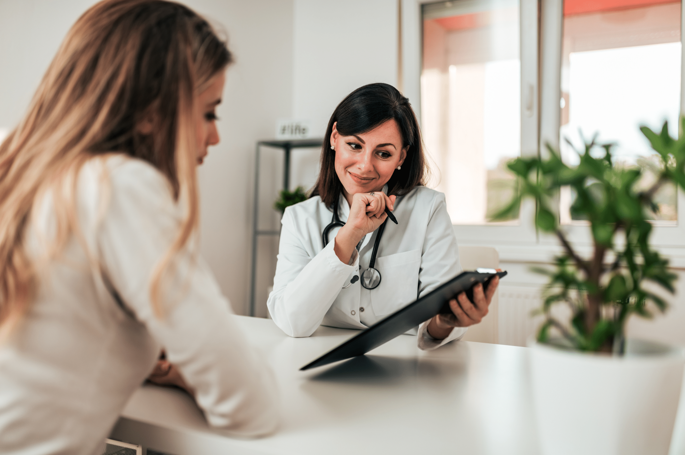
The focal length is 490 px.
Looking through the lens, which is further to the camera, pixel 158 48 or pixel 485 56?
pixel 485 56

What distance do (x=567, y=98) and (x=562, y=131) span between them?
19cm

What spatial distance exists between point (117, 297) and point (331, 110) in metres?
2.98

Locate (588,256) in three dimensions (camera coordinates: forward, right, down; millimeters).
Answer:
(476, 238, 28)

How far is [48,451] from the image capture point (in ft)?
1.67

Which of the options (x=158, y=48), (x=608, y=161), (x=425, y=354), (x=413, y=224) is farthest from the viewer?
(x=413, y=224)

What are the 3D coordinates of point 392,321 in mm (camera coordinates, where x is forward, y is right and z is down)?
(753, 77, 144)

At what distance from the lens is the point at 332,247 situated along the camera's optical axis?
1198 mm

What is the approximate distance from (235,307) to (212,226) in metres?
0.56

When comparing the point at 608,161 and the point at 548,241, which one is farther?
the point at 548,241

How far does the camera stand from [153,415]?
2.13 ft

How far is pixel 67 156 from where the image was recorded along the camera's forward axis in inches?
20.9

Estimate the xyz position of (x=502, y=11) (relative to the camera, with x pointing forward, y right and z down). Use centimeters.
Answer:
(290, 94, -127)

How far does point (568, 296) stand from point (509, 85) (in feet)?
8.89

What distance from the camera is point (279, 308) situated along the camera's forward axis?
1.22 m

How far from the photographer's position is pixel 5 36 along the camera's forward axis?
1840mm

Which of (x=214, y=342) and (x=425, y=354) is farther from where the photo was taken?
(x=425, y=354)

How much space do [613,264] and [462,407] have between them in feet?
1.09

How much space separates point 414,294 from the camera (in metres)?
1.37

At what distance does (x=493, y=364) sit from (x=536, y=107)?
224 cm

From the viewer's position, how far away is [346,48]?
10.8ft

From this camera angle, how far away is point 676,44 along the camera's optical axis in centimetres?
253

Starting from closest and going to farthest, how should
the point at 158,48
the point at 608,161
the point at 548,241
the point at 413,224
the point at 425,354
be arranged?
the point at 608,161 < the point at 158,48 < the point at 425,354 < the point at 413,224 < the point at 548,241
